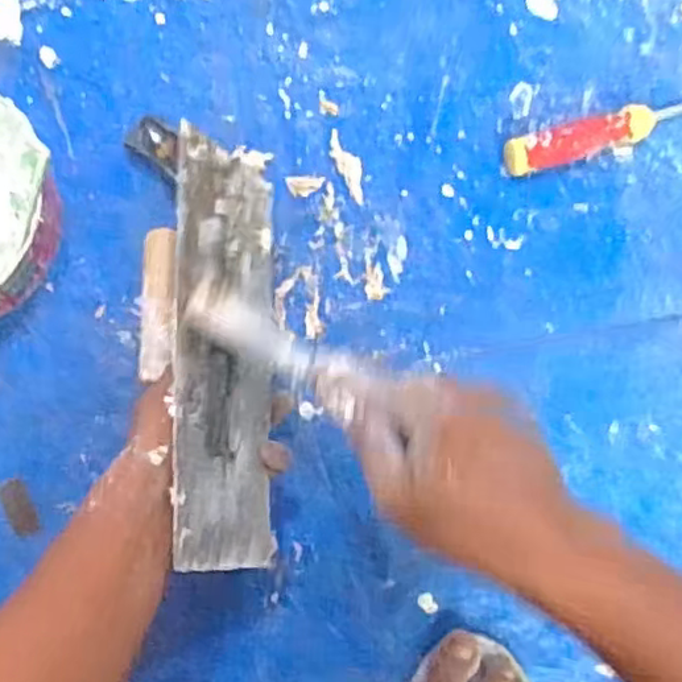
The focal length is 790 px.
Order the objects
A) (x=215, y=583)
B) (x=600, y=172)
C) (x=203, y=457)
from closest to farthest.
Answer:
1. (x=203, y=457)
2. (x=215, y=583)
3. (x=600, y=172)

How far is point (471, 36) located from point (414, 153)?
9.9cm

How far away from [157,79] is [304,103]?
11.6cm

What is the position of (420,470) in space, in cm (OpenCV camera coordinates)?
(3.6, 6.3, 39.1)

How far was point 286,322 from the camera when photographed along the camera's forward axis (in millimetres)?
629

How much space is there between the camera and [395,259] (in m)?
0.640

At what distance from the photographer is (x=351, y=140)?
646 millimetres

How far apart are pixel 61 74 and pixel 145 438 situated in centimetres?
34.6

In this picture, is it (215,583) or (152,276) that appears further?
(215,583)

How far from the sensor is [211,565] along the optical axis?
0.440 metres

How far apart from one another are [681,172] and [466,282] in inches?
7.08

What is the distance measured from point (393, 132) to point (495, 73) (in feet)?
0.286

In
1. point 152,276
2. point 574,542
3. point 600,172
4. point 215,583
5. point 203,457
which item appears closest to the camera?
point 574,542

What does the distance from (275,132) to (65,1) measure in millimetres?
197

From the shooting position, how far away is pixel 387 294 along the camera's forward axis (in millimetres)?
638

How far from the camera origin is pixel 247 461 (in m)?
0.489

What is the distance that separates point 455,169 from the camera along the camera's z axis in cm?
65.1

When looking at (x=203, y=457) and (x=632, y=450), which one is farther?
(x=632, y=450)

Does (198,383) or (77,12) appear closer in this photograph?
(198,383)

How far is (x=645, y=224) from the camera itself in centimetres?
66.6

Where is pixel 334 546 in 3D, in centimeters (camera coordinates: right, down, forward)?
(-0.7, 16.1, 61.4)

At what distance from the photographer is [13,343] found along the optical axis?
1.964ft

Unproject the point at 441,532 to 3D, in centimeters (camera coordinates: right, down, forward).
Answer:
(4.5, 9.1, 38.2)
